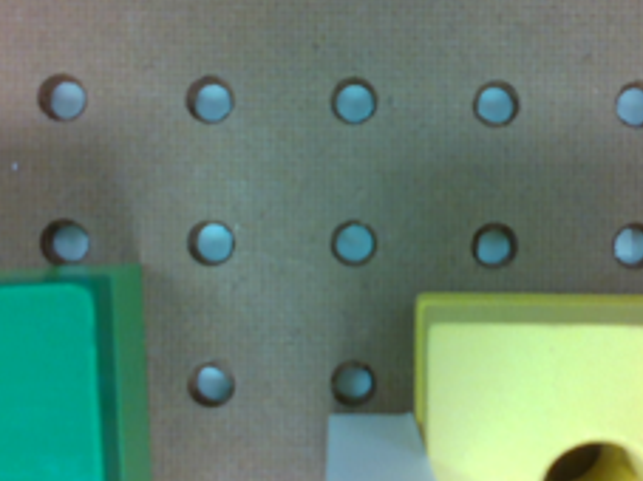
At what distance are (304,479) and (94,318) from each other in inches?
2.12

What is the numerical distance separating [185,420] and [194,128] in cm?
5.2

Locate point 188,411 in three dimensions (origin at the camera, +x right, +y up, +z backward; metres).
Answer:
(-0.024, -0.031, -0.158)

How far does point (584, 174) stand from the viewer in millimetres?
154

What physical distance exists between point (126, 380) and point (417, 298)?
0.05m

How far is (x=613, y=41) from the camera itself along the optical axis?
152mm

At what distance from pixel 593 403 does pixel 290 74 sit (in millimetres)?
75

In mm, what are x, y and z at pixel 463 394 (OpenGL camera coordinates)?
(20, -22, -121)

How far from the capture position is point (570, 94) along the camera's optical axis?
153 millimetres

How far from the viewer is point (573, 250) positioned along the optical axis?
0.507 ft

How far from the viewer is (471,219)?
155mm

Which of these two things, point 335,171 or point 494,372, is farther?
point 335,171

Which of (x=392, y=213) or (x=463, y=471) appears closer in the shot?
(x=463, y=471)

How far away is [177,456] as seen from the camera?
0.521ft

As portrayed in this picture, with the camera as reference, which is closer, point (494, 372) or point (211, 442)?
point (494, 372)

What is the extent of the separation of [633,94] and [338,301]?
65 mm

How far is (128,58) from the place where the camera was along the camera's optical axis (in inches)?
6.06

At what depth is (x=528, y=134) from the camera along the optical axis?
0.15 metres

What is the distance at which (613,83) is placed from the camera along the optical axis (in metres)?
0.15

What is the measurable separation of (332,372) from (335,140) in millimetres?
42

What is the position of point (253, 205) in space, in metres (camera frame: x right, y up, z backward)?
(-0.012, 0.006, -0.155)
